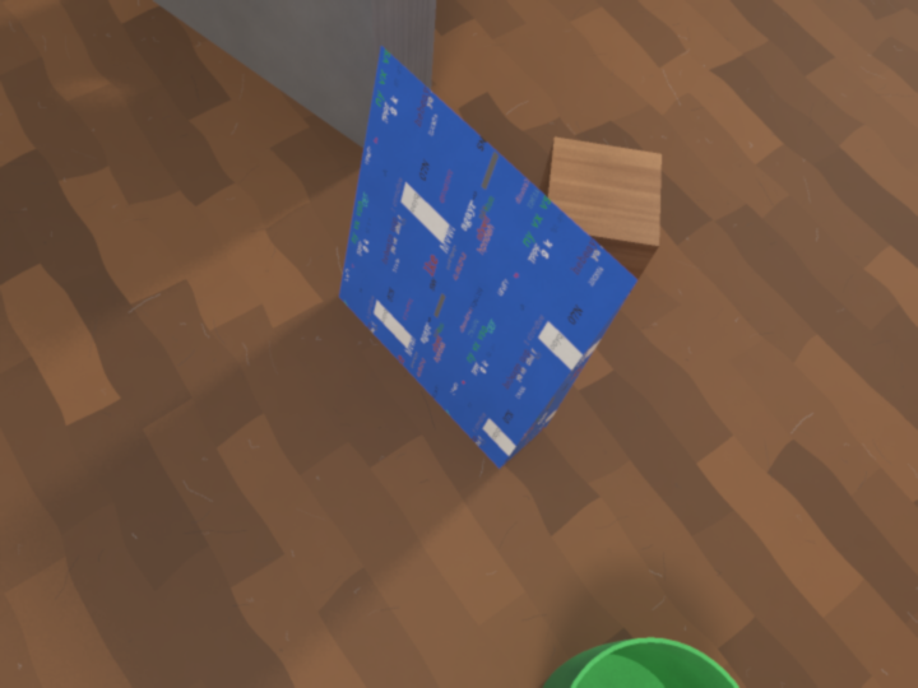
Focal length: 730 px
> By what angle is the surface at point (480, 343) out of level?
around 78 deg
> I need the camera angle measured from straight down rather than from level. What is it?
around 24 deg
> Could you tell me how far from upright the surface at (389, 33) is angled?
around 0 deg
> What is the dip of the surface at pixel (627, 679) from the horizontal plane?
around 0 deg
